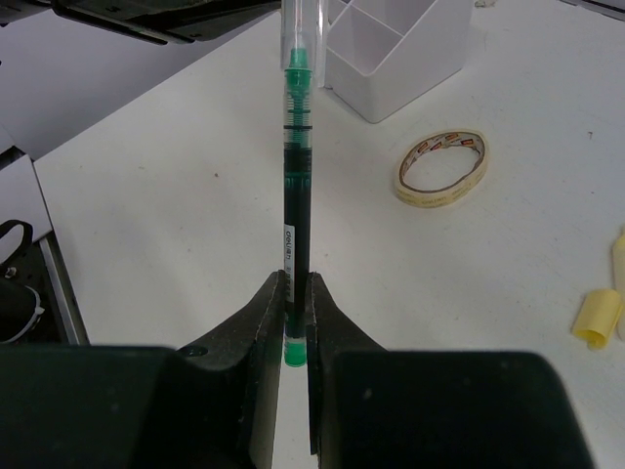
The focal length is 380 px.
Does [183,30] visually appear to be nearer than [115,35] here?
Yes

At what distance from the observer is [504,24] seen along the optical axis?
0.493 metres

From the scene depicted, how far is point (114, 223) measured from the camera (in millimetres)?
470

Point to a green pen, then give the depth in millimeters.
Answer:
(295, 195), 127 millimeters

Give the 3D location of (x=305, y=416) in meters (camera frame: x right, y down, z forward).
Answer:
(-0.006, 0.142, 0.307)

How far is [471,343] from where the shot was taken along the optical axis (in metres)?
0.307

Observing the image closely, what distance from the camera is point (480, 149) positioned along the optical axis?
0.391 metres

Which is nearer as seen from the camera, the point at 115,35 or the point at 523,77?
the point at 523,77

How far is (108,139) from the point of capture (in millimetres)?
563

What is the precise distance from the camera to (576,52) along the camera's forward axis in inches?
17.36

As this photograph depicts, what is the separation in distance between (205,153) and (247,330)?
0.447 metres

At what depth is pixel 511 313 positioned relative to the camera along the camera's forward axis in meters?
0.312

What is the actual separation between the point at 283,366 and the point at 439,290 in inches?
5.97

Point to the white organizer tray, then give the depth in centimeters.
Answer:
(400, 59), 39.6 centimeters

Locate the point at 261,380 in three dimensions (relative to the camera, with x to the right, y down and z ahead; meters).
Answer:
(-0.011, 0.031, 0.085)

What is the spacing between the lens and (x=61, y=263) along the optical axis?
1.508 feet

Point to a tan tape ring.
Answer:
(441, 169)

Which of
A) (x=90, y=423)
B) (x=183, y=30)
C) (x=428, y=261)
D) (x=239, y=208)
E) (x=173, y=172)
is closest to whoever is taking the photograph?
(x=90, y=423)

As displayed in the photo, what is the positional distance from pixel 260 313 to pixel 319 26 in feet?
0.301

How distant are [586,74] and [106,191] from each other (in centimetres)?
59.5
